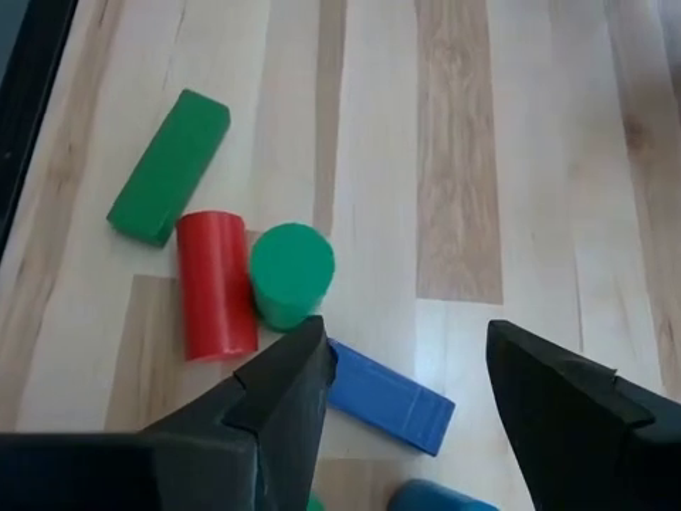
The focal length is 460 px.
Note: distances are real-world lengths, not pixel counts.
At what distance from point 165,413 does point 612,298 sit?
22.6 cm

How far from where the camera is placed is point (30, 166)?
220 millimetres

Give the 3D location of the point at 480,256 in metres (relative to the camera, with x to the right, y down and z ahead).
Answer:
(0.073, 0.000, 0.236)

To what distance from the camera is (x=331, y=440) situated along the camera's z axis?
200mm

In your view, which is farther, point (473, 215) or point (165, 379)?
point (473, 215)

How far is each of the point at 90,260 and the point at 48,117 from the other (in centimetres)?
7.6

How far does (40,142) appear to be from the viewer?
0.22m

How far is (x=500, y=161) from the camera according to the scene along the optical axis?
25.5cm

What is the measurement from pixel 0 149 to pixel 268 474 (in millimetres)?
228

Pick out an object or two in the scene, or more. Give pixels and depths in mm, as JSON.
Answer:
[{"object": "blue bar", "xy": [389, 395], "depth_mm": 194}, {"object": "red cylinder", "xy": [213, 281], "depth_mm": 188}, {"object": "green cylinder", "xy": [290, 274], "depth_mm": 159}, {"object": "green bar", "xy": [169, 168], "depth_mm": 214}]

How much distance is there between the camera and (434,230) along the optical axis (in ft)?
0.78

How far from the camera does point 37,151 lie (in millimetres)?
223

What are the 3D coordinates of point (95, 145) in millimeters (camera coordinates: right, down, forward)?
(-116, -52, 227)

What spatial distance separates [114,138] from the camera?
0.23m

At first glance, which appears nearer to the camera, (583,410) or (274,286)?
(583,410)

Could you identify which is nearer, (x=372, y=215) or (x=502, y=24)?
(x=372, y=215)

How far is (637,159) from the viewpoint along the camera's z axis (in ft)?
0.88

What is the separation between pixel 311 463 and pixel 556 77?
0.28 m
